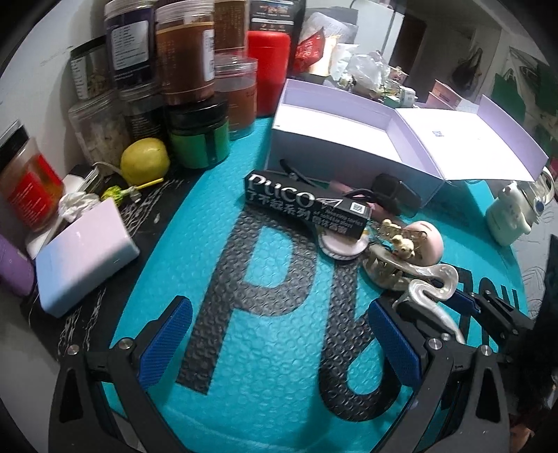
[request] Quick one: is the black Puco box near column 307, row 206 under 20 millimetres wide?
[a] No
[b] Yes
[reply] a
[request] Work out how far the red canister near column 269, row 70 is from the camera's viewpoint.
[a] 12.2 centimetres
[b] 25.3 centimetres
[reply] b
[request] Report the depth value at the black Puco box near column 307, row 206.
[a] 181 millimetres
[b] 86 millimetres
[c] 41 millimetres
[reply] a
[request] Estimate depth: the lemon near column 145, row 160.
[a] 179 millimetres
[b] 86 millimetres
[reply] a
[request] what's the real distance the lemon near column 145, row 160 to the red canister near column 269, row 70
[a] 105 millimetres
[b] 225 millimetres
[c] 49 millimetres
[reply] b
